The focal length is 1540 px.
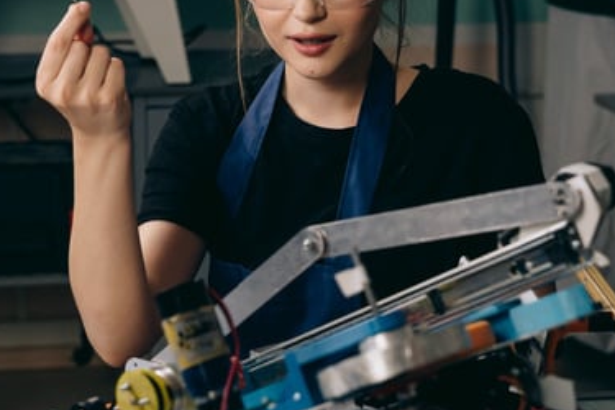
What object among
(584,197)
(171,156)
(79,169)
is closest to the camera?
(584,197)

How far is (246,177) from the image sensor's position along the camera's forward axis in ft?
6.60

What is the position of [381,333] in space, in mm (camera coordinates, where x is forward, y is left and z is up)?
(1200, -57, -100)

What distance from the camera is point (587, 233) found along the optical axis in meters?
1.17

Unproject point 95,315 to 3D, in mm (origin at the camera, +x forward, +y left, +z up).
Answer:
(1741, 240, -126)

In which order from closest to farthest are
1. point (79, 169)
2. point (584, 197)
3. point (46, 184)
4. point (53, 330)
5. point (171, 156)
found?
1. point (584, 197)
2. point (79, 169)
3. point (171, 156)
4. point (46, 184)
5. point (53, 330)

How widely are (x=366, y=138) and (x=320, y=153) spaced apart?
7 centimetres

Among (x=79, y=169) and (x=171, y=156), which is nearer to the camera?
(x=79, y=169)

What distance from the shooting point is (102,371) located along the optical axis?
4.34 m

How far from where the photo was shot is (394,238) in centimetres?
125

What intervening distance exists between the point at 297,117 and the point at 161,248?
0.86 feet

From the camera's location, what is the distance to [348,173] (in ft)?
6.44

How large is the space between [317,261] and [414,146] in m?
0.74

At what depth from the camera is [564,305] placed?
1186 millimetres

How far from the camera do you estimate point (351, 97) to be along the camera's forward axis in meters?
2.03

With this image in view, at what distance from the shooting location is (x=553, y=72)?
14.0 ft

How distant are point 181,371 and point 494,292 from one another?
0.26 m

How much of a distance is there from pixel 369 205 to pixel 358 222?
69 centimetres

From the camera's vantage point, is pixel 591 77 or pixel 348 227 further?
pixel 591 77

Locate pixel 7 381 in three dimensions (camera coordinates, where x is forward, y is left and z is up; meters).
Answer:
(4.28, 0.84, -0.49)

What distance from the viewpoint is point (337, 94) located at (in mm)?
2030

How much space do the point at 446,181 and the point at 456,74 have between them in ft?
0.57
